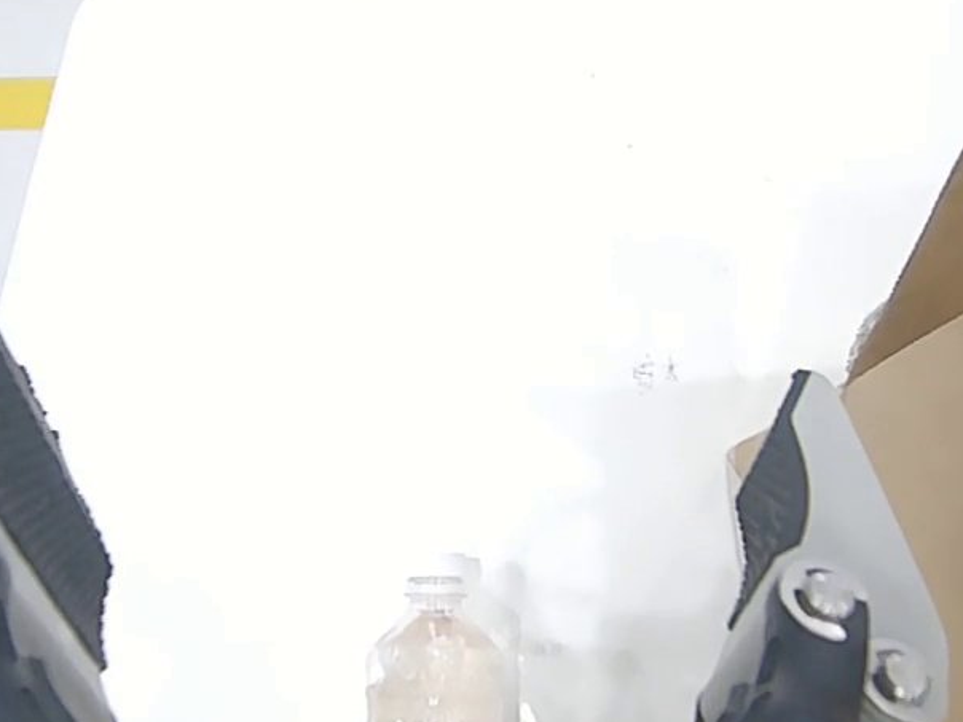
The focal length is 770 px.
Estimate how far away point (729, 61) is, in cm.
46.3
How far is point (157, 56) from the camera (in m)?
0.523
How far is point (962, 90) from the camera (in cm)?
43.7
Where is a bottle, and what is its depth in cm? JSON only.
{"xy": [439, 694], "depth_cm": 36.6}
